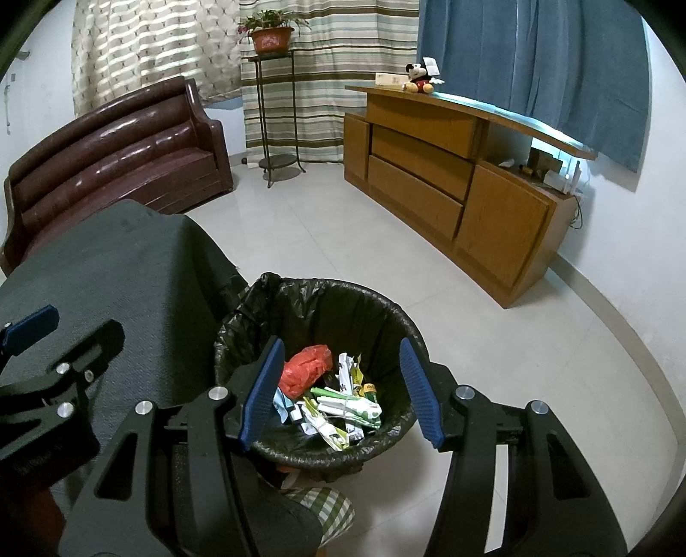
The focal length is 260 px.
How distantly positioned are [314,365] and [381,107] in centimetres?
113.2

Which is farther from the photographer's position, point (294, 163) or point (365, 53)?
point (294, 163)

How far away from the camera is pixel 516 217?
0.680 metres

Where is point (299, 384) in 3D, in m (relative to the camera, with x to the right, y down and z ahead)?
(-0.052, 0.123, 0.287)

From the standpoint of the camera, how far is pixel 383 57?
124.8 cm

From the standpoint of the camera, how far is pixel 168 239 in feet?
0.824

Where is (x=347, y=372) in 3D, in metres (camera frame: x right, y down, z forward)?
(0.004, 0.117, 0.315)

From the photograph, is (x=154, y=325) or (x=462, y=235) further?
(x=462, y=235)

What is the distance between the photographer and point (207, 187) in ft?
4.781

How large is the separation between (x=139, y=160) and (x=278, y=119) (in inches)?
41.34

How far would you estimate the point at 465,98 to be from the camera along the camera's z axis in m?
1.034

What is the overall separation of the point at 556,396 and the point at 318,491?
2.600 ft

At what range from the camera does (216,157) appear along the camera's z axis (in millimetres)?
1383

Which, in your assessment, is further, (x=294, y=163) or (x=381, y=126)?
(x=294, y=163)

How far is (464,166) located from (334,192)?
901mm

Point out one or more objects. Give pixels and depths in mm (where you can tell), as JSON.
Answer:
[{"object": "brown leather sofa", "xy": [111, 159]}, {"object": "Mickey Mouse toy", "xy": [420, 79], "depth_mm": 929}, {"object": "metal plant stand", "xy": [279, 161], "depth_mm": 1637}, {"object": "wooden cabinet", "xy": [450, 180], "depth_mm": 880}, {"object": "black bag", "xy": [386, 317], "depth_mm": 307}, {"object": "crumpled red bag", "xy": [306, 369], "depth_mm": 300}]

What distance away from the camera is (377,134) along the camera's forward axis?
1161 millimetres

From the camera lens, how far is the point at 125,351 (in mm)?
145
